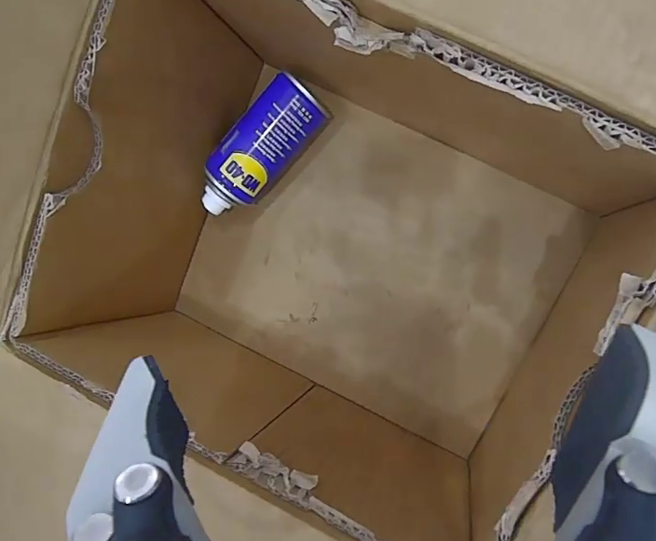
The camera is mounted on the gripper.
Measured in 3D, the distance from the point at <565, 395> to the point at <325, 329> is 8.4 in.
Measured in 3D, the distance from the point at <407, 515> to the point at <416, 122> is 10.5 in.
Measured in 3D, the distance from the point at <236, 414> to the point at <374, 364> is 5.0 in.
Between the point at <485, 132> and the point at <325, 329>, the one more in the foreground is the point at <485, 132>.
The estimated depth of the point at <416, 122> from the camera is 13.0 in.
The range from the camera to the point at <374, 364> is 14.7 in.
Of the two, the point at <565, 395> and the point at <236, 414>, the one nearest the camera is the point at <565, 395>.
